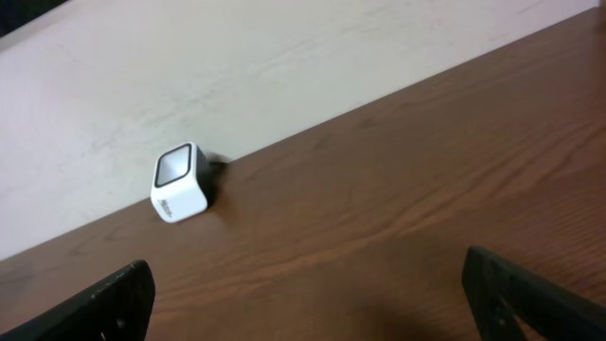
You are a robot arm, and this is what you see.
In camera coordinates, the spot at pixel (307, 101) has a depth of 58.2 cm.
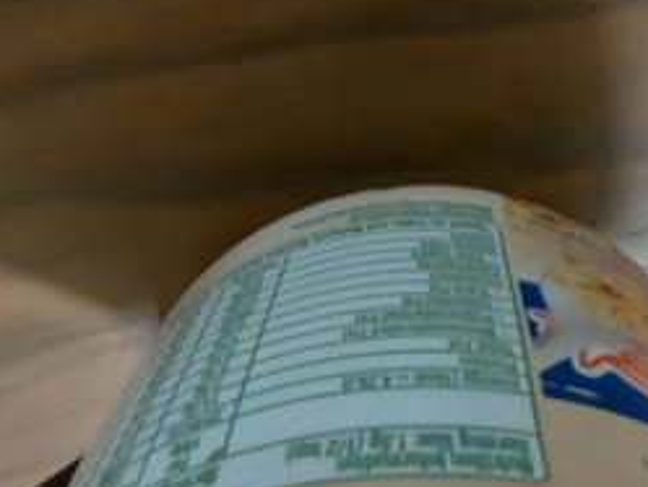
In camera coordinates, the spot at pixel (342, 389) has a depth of 6.3 cm.
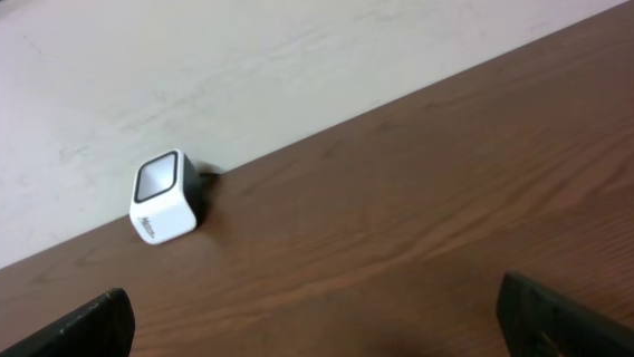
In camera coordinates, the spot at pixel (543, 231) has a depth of 28.3 cm.
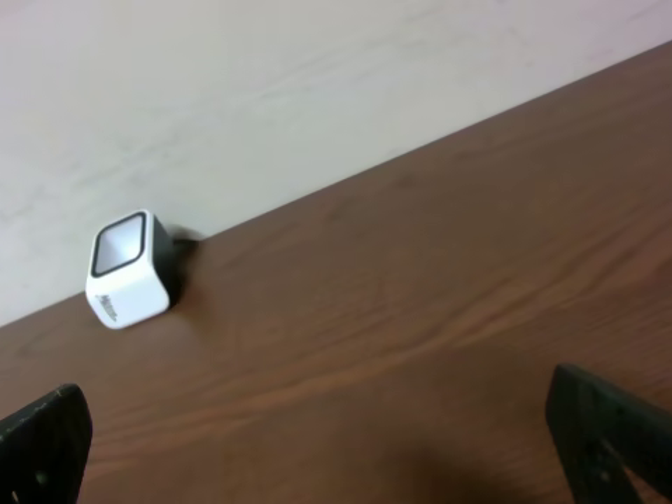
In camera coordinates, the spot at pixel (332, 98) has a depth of 54.9 cm.
